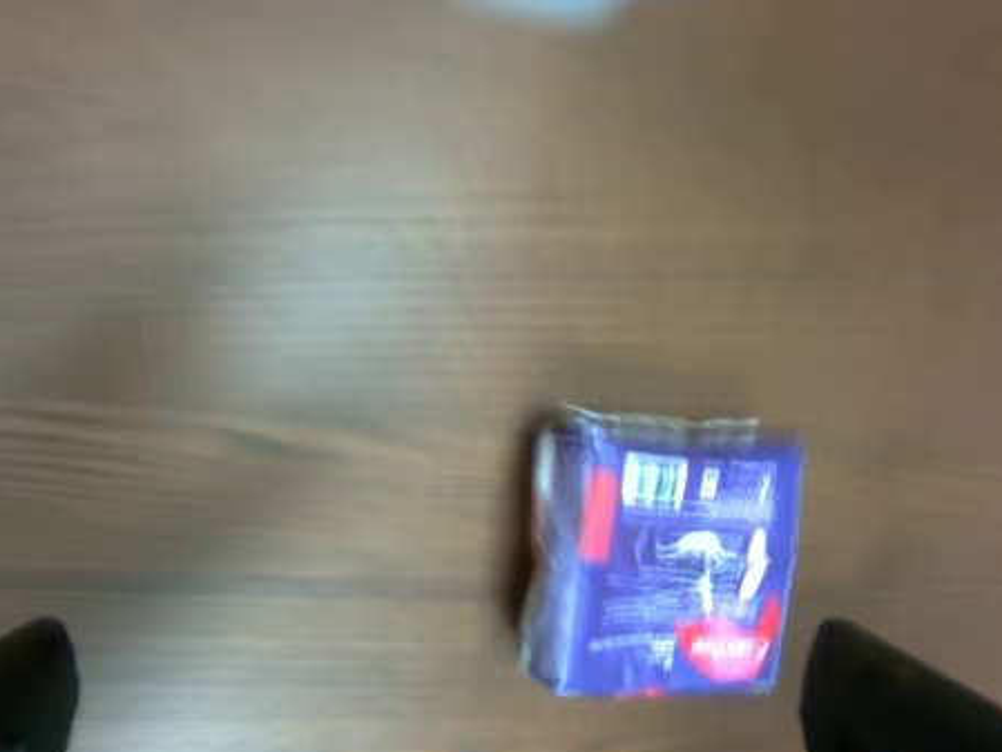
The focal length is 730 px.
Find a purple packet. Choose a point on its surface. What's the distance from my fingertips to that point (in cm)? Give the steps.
Where the fingertips would meet: at (419, 659), depth ≈ 9.5 cm
Purple packet: at (663, 492), depth ≈ 32.3 cm
Forward = object depth - fingertip depth = 32.3 - 9.5 = 22.8 cm
Right of the fingertips ≈ 10.7 cm
Down from the fingertips ≈ 0.6 cm
Total distance = √(forward² + right² + down²) = √(22.8² + 10.7² + 0.6²) = 25.2 cm
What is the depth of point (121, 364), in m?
0.312
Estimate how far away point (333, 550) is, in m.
0.345
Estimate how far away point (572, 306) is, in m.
0.369
